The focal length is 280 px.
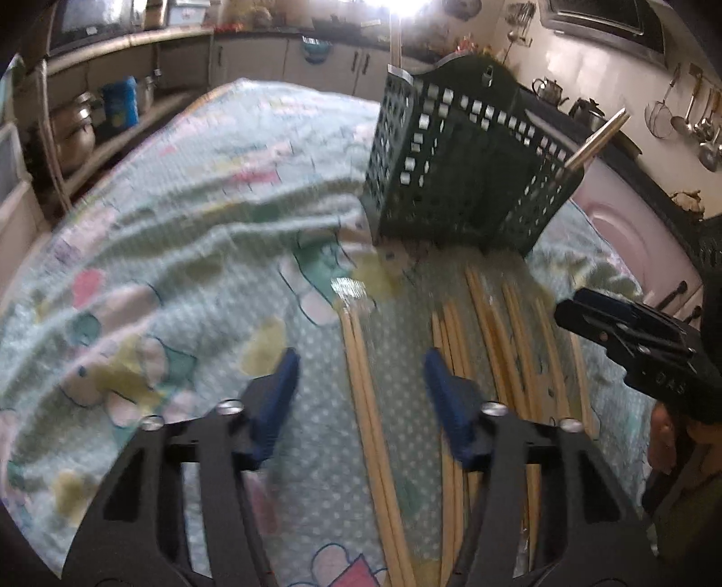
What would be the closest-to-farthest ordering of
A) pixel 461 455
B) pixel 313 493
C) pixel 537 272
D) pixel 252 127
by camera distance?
pixel 461 455 < pixel 313 493 < pixel 537 272 < pixel 252 127

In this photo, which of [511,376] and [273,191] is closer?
[511,376]

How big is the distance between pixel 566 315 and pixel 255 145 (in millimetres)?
350

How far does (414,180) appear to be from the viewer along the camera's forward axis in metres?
0.176

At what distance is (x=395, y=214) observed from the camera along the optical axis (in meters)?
0.199

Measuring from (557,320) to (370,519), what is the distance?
175mm

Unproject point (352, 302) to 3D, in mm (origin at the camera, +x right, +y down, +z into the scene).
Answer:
(-5, 9, 170)

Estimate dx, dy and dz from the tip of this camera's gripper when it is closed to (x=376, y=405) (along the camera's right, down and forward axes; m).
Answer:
(0.008, 0.025, 0.002)

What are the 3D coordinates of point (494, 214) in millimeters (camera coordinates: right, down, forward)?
(114, -63, 212)

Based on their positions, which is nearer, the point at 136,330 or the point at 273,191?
the point at 136,330

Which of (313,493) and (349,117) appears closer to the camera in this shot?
(313,493)

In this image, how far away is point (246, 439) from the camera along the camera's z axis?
64mm

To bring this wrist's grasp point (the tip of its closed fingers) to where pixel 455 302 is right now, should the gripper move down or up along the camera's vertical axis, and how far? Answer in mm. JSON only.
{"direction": "up", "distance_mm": 25}

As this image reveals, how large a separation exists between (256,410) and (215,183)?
218 mm

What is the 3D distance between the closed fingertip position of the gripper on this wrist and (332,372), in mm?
19

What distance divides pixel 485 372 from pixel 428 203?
124 millimetres

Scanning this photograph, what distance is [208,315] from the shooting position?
13.9 cm

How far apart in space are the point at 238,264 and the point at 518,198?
0.221m

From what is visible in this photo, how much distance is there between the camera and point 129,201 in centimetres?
18.2

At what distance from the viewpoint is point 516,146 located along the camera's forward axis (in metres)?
0.162

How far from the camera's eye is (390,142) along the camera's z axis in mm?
173

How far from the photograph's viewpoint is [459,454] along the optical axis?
61 mm

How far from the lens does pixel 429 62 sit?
1161 mm

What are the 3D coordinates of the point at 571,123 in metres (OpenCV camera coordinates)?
(0.538, -0.419, 0.457)

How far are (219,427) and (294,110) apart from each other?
471mm

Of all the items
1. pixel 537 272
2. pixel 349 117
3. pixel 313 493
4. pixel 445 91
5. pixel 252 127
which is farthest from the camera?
pixel 349 117

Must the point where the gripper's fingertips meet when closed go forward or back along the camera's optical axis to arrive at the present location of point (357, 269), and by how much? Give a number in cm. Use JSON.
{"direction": "forward", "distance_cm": 5.7}
